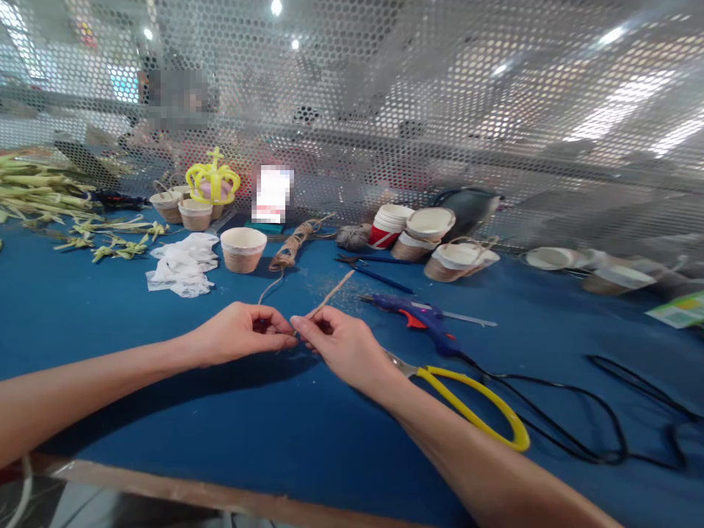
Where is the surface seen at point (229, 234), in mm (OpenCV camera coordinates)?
(-186, -60, 324)

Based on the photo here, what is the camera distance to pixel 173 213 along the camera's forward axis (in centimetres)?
39.8

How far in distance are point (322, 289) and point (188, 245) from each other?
25.3 centimetres

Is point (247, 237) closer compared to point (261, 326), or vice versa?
point (261, 326)

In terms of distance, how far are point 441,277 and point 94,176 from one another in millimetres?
903

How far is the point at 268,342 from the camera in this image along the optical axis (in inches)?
8.23

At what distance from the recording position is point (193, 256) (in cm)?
32.8

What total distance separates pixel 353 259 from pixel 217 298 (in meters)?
0.295

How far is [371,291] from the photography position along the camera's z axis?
0.438 meters

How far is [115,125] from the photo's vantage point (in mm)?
402

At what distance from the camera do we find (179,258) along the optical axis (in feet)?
1.020

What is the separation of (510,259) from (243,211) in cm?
68.3

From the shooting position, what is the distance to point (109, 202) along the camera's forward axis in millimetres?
396

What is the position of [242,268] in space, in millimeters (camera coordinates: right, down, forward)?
(-176, 11, 349)

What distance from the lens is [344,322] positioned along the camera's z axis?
0.790ft

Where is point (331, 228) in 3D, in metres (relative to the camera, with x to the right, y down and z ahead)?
(-0.054, -0.117, 0.596)

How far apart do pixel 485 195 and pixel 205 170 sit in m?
0.543

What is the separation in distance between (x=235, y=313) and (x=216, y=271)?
7.42 inches

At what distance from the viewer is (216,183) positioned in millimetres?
392
